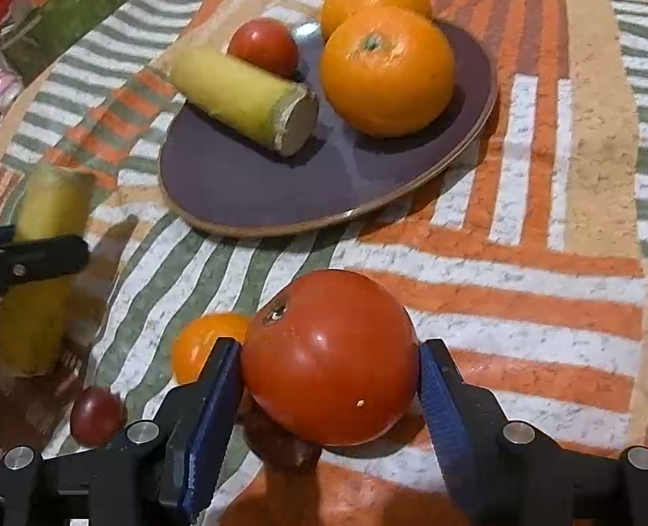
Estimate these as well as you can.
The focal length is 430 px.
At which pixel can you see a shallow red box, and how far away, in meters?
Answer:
No shallow red box in this image.
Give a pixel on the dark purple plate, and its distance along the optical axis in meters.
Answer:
(270, 195), 0.203 m
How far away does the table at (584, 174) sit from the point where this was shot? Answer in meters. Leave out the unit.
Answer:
0.161
